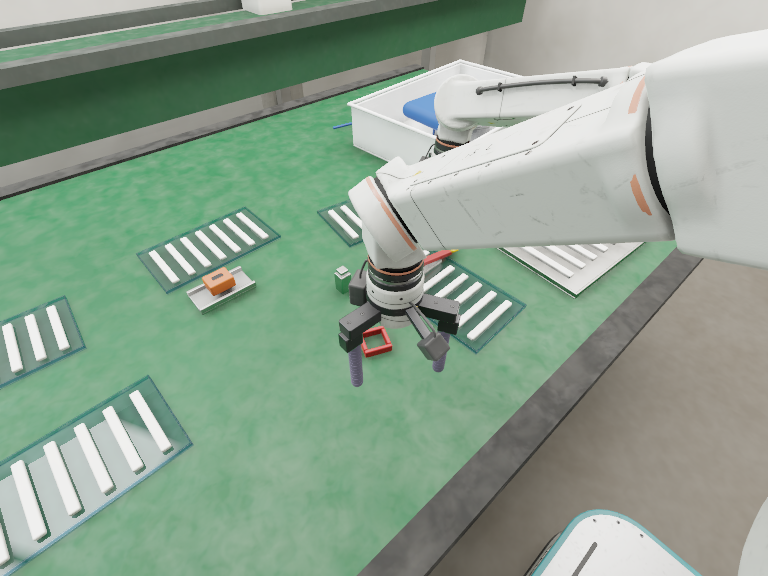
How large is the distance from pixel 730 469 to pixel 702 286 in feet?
3.125

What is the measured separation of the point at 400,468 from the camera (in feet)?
2.132

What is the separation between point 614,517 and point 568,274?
639 mm

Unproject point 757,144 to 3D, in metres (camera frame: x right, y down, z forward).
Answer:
(0.128, -0.049, 0.140)

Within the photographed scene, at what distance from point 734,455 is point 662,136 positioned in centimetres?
178.1

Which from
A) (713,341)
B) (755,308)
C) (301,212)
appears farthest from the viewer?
(755,308)

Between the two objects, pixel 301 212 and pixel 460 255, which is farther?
pixel 301 212

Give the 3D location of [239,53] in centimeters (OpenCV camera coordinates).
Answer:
(-60.3, -97.8, 171.0)

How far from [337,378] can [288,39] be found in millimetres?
1680

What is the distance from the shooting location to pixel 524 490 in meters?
1.328

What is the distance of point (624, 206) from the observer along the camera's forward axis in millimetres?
184

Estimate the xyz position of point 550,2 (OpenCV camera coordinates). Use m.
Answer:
(1.287, -2.207, 3.169)

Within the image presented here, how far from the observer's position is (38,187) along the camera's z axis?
48.19 inches

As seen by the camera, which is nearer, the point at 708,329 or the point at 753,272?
the point at 708,329

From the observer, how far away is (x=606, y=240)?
20.9 cm

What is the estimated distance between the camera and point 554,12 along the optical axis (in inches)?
125.23

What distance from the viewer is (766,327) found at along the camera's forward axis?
1.812 meters

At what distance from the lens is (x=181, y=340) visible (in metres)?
0.828

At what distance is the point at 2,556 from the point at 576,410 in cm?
157.4

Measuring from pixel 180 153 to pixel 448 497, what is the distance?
4.395ft

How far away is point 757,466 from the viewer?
4.540 feet

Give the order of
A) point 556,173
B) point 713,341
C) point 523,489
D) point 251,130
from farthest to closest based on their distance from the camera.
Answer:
point 713,341
point 251,130
point 523,489
point 556,173
